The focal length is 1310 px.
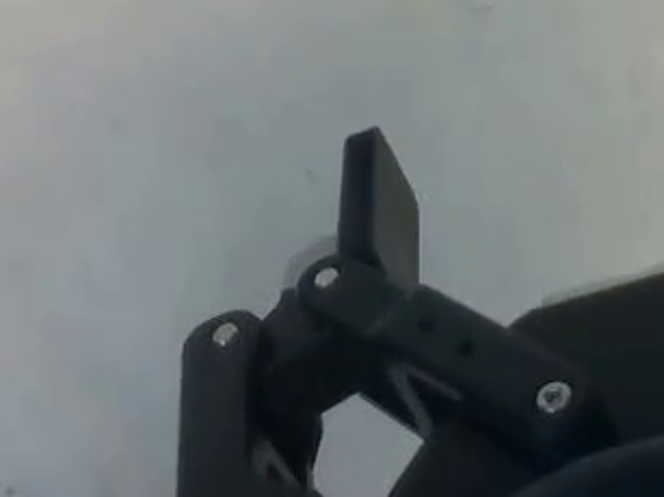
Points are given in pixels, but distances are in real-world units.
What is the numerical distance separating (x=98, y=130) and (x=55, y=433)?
121 millimetres

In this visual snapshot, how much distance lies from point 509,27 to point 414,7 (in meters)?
0.027

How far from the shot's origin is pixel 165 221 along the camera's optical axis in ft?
1.329

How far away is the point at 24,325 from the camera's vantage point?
429mm

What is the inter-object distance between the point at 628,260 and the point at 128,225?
0.155 metres

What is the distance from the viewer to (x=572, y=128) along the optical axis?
0.382 m

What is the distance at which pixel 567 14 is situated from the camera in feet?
1.185

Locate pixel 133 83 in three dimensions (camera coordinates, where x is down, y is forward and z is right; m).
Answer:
(-0.047, 0.378, -0.056)

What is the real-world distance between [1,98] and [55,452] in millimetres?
136

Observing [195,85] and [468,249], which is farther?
[468,249]

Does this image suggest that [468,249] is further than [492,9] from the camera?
Yes

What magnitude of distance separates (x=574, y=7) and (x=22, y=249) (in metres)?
0.182

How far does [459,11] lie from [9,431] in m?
0.213

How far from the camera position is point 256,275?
416 millimetres

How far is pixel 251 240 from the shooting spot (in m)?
0.408

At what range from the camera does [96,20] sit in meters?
0.368

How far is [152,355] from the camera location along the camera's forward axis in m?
0.435

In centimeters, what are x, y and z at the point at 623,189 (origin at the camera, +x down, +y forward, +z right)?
(-1.8, 39.3, 8.8)

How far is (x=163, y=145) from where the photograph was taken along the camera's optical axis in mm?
390

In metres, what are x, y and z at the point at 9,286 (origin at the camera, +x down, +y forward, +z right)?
(0.012, 0.421, -0.099)
